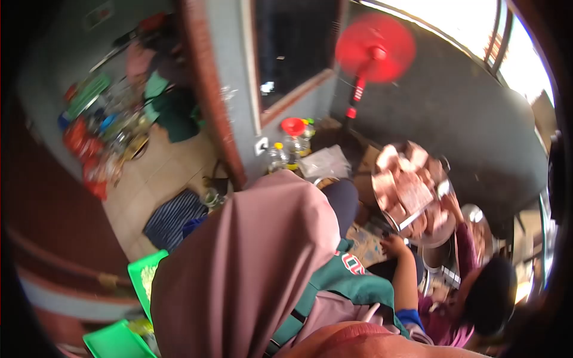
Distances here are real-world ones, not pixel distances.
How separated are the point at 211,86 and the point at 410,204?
874mm

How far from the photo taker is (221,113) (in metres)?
0.553

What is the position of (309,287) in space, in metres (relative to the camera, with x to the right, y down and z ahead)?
(0.032, 0.129, 0.187)

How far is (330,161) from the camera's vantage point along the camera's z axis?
1.148 metres

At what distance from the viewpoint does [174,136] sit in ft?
3.722

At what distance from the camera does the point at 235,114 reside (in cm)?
61.2

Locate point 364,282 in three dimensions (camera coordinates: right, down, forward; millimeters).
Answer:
(127, 164, 232)

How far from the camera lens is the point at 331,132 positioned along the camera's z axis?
112.7 cm

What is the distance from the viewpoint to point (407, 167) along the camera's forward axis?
0.775 m

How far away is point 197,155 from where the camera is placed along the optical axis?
112.0 centimetres

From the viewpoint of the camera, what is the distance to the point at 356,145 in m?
1.238

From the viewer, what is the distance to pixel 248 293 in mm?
110

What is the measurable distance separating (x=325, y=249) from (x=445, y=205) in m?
0.955

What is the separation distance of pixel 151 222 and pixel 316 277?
1047 mm

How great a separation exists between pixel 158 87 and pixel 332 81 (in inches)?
47.19

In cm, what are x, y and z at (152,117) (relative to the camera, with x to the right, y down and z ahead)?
(-97.0, -45.4, 107.7)

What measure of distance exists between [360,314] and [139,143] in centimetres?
158.3
